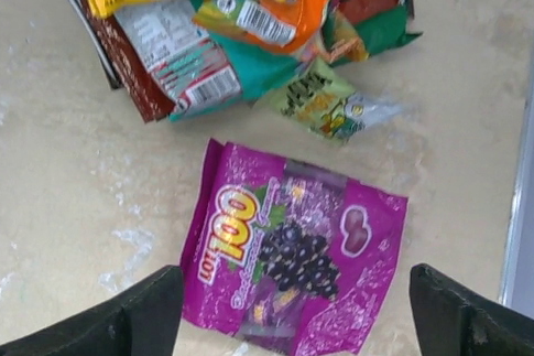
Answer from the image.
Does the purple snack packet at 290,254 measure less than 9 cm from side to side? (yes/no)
No.
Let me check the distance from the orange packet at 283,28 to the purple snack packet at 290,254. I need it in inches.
Estimated: 5.9 in.
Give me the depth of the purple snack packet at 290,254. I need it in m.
Maybe 0.309 m.
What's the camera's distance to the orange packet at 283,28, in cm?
27.1 cm, roughly.
